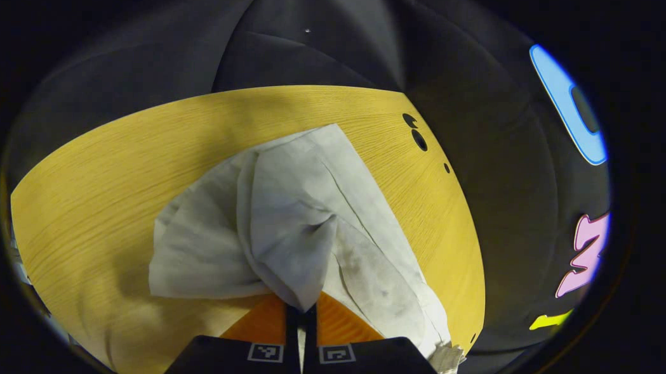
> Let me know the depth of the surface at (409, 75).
roughly 37.5 cm
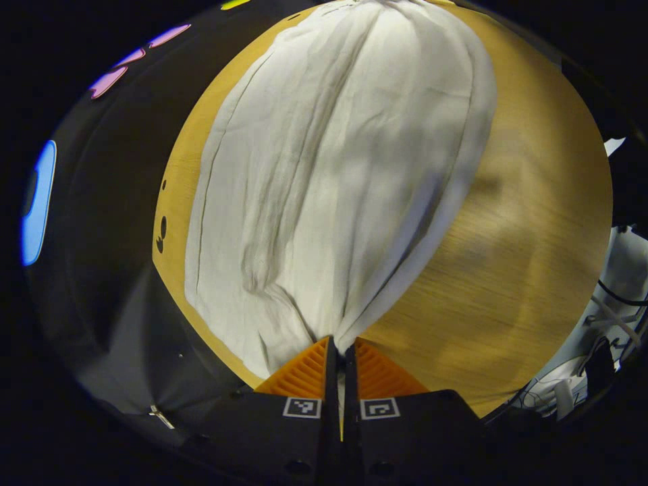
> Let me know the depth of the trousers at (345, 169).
roughly 13.6 cm
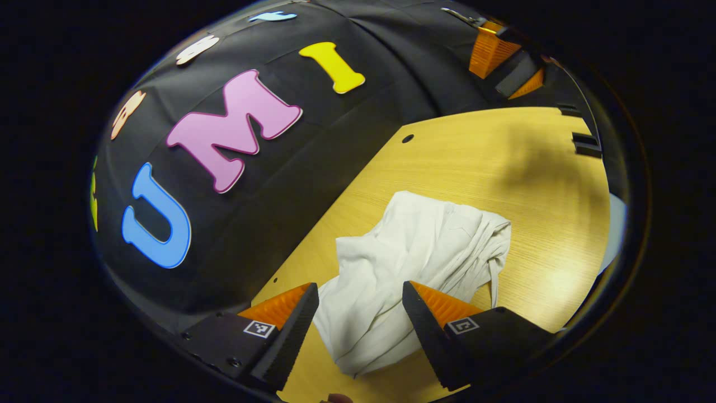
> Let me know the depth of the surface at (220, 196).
roughly 38.1 cm
